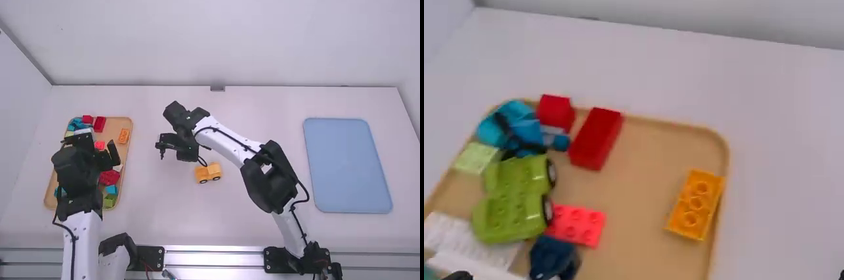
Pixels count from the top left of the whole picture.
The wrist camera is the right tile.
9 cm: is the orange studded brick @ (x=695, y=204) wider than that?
No.
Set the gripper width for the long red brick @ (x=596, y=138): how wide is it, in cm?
3.6 cm.
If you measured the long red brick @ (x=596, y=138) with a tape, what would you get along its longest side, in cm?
6.8 cm.
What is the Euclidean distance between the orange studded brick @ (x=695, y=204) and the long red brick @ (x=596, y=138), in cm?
11.9 cm.
